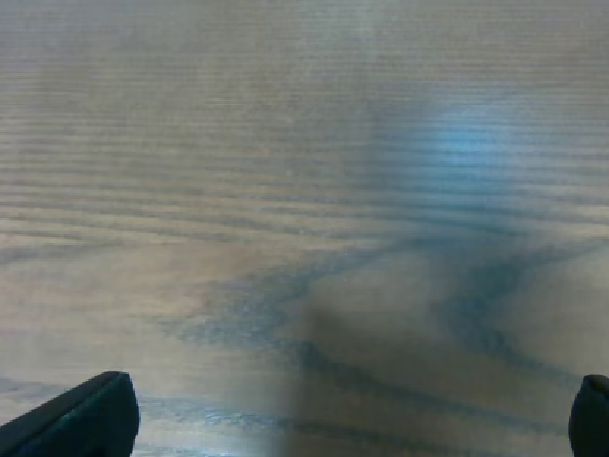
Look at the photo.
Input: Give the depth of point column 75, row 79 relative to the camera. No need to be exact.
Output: about 0.27 m
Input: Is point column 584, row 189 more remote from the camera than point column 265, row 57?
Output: no
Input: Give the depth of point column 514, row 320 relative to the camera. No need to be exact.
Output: about 0.19 m
